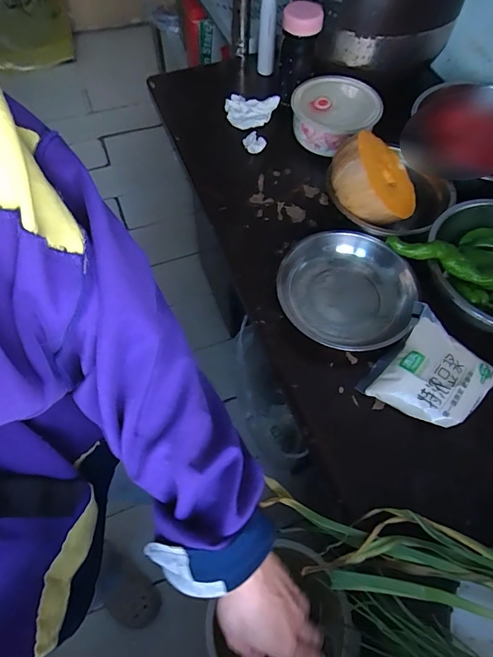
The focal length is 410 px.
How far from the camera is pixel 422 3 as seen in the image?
2.222 feet

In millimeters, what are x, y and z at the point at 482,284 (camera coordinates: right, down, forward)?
(312, -58, 542)

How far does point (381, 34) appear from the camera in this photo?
695 millimetres

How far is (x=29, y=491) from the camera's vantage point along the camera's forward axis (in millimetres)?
353

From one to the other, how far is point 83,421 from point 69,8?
2.374 m

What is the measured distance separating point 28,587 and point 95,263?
0.955ft

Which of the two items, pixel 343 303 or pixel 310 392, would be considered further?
pixel 343 303

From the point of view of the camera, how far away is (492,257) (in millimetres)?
573

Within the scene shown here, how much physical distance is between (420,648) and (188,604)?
0.808 m

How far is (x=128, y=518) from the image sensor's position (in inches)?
45.11

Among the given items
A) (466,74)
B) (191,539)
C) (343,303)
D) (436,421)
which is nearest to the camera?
(191,539)

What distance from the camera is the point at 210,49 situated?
1.163 metres

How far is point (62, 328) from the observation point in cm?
26.0

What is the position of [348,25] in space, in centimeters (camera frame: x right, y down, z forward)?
(17.6, -52.1, 70.5)

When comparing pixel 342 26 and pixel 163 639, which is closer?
pixel 342 26

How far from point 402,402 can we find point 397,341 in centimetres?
7.9

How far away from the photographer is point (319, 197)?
0.696 meters

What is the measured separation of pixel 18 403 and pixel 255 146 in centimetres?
62.2

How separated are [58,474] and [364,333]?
407mm

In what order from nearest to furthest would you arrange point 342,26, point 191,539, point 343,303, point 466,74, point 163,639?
point 191,539
point 343,303
point 342,26
point 466,74
point 163,639

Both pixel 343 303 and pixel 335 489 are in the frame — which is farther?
pixel 343 303

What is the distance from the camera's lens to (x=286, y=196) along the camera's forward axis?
694 millimetres

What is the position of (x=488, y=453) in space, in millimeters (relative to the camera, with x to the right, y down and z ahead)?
(296, 153, 502)
